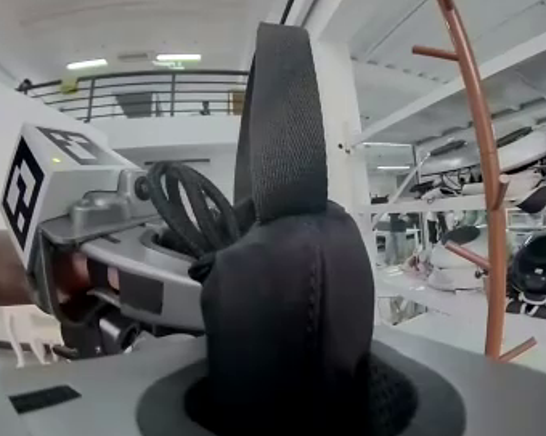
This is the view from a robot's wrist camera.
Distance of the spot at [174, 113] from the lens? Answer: About 401.6 centimetres from the camera.
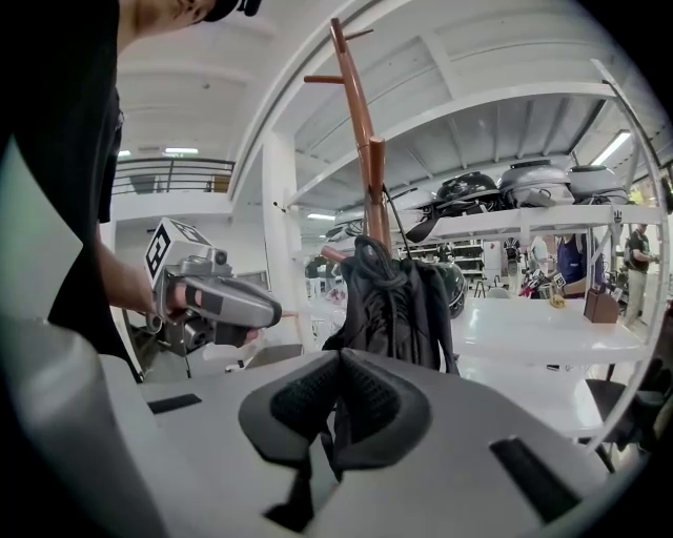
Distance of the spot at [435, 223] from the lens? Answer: About 47.2 centimetres from the camera.
